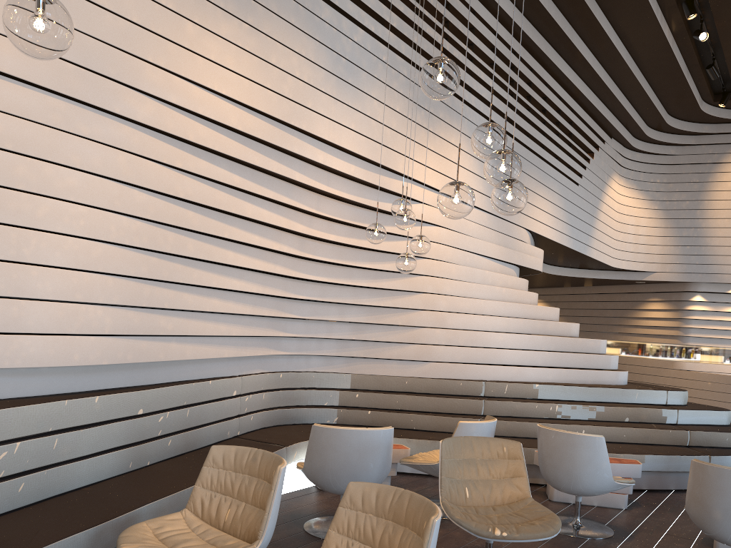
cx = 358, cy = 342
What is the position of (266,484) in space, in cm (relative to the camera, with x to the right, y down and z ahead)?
(-44, 69, 304)

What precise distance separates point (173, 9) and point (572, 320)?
45.2 feet

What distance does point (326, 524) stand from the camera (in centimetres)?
440

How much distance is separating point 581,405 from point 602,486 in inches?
91.6

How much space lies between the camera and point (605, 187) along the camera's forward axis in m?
11.5

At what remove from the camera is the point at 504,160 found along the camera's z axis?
2.74 metres

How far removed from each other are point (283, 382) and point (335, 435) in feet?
7.36

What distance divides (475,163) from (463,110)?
0.61 meters

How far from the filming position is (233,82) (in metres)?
4.23

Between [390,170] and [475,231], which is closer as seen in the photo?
[390,170]

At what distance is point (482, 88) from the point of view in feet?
23.8

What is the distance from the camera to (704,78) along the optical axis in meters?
10.6

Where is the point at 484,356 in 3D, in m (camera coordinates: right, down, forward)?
(1.38, 0.16, 6.89)

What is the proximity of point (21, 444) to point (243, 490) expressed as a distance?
44.9 inches

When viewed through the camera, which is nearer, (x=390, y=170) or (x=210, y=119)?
(x=210, y=119)

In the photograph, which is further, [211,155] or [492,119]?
[492,119]

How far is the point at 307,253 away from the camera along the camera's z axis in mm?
5564

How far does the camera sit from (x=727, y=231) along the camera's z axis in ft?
40.3

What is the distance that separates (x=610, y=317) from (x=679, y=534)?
36.6 feet

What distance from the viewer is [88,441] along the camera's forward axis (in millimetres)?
3623

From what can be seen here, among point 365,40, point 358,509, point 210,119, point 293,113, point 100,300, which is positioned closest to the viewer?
point 358,509

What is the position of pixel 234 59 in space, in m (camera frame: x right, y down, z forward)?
(-0.83, -1.89, 4.22)

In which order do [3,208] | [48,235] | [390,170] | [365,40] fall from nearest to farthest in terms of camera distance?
[3,208]
[48,235]
[365,40]
[390,170]
